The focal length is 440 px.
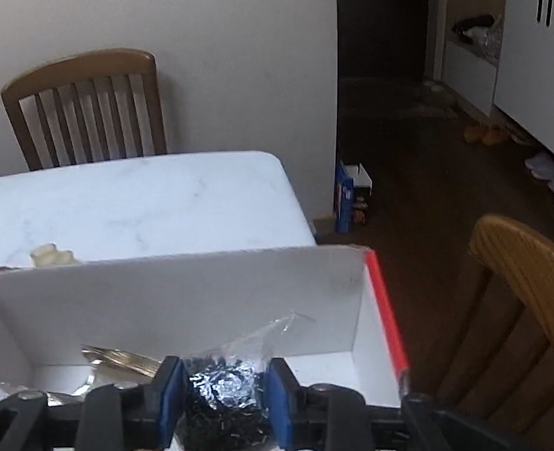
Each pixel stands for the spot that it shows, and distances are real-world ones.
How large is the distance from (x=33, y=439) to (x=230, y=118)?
1310mm

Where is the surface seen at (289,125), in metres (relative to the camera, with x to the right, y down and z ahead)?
(0.042, -0.314, 1.368)

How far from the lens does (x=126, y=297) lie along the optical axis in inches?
11.44

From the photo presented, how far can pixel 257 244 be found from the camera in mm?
456

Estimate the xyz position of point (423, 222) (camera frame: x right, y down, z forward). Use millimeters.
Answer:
(591, -18, 1709)

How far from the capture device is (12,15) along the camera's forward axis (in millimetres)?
987

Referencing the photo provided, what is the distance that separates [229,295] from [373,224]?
145.9 centimetres

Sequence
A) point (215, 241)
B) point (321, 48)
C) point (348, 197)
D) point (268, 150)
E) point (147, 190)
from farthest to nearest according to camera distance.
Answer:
point (348, 197), point (268, 150), point (321, 48), point (147, 190), point (215, 241)

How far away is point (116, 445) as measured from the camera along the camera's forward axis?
6.4 centimetres

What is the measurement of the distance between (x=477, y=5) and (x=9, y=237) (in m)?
2.93

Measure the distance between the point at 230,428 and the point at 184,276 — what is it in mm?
174

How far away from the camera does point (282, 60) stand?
123.7 centimetres

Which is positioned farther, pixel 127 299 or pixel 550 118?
pixel 550 118

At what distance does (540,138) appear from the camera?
1.91 metres

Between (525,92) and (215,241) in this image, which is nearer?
(215,241)

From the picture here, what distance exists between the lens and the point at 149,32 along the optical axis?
111.9 cm

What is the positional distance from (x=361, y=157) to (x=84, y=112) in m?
1.35

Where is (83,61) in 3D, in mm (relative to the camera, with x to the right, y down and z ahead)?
(-511, -457, 1056)

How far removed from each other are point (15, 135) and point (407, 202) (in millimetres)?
1515

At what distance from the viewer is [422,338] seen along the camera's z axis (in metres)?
1.26

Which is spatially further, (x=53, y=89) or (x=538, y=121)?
(x=538, y=121)

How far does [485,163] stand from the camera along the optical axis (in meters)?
2.11

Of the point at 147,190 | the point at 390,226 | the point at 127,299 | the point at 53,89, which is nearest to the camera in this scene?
the point at 127,299
